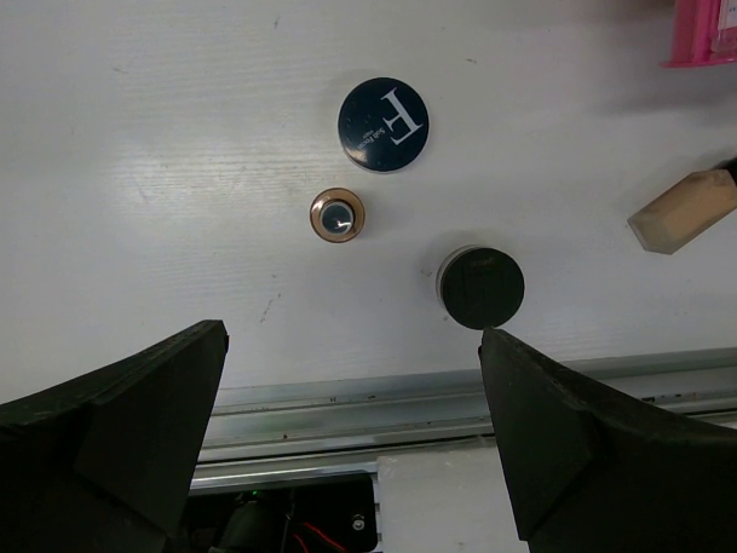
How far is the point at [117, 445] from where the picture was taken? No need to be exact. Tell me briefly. The point at [117, 445] is at a depth of 0.09 m.
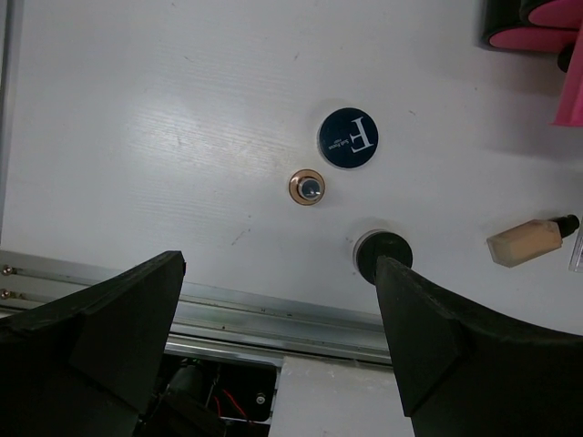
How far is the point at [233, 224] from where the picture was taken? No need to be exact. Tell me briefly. The point at [233, 224] is at a depth of 0.41 m.
